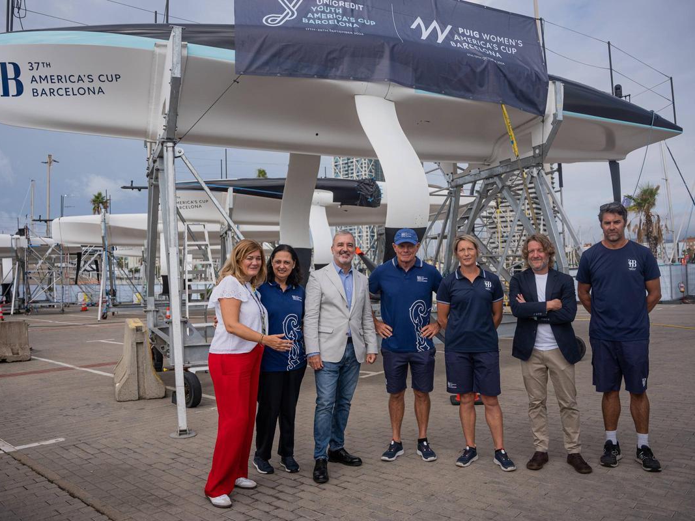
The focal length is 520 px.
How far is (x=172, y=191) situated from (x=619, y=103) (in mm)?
8578

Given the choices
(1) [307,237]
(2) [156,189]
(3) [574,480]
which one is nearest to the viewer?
(3) [574,480]

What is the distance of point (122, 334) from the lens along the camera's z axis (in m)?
15.7

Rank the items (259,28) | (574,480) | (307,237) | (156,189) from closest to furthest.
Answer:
1. (574,480)
2. (259,28)
3. (156,189)
4. (307,237)

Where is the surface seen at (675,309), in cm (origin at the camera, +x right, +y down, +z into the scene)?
(1304, 193, 2089)

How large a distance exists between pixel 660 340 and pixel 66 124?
1207cm

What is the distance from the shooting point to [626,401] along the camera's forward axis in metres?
6.03

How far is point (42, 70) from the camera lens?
6488 mm

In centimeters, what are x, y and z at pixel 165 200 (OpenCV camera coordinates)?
(-205, -68, 579)

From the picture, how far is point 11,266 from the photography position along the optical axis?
111ft

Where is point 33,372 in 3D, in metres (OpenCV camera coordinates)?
(-5.71, 2.03, 9.26)

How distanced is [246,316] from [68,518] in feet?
5.45

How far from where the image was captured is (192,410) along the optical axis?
241 inches

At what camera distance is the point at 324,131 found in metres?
8.81

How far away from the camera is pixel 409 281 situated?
13.9ft

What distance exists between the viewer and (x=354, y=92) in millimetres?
7508

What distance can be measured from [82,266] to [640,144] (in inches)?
1127

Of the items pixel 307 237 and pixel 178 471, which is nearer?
pixel 178 471

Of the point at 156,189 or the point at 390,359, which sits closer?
the point at 390,359

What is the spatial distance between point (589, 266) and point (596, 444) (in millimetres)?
1575

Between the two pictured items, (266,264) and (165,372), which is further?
(165,372)

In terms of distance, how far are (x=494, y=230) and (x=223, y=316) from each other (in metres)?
14.8

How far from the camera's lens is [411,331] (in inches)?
163
